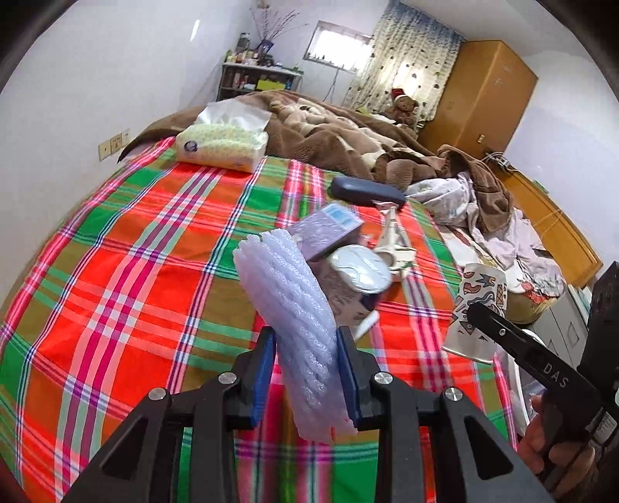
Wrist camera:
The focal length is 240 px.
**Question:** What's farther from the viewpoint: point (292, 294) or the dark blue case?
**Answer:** The dark blue case

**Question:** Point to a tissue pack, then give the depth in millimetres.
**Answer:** (222, 142), 300 millimetres

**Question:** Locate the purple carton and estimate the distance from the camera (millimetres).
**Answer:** (325, 230), 186 millimetres

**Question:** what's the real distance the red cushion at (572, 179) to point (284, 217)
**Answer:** I don't see the red cushion anywhere in the frame.

